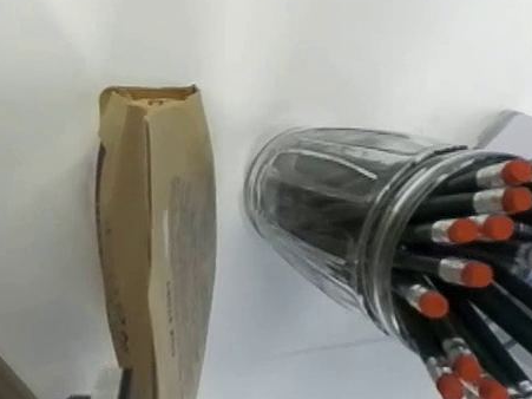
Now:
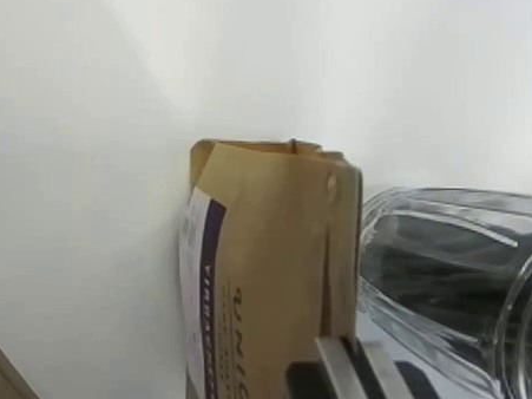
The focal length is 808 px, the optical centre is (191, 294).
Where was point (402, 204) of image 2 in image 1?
[296, 143]
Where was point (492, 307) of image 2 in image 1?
[354, 232]
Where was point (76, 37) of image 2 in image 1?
out of view
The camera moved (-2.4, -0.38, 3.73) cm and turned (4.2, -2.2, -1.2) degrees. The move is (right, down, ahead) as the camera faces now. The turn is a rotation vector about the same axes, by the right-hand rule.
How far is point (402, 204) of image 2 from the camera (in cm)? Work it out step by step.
In image 1: (296, 143)
Lens distortion: small
Without the rotation = (296, 143) rotated by (-4.2, 2.2, 1.2) degrees = (329, 205)
Shift in x = 329 - 402 = -73 px
Pixels from centre = 329 - 191 = 138 px
Depth = (focal length * move right - pixels from centre * move ahead) / shift = (808 * (-2.4) - 138 * 3.73) / (-73) = (-1939.2 - 514.74) / (-73) = -2453.94 / (-73) = 33.6 cm
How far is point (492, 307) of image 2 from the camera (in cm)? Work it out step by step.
In image 1: (354, 232)
Lens distortion: small
Without the rotation = (354, 232) rotated by (-4.2, 2.2, 1.2) degrees = (387, 295)
Shift in x = 387 - 492 = -105 px
Pixels from centre = 387 - 191 = 196 px
Depth = (focal length * move right - pixels from centre * move ahead) / shift = (808 * (-2.4) - 196 * 3.73) / (-105) = (-1939.2 - 731.08) / (-105) = -2670.28 / (-105) = 25.4 cm
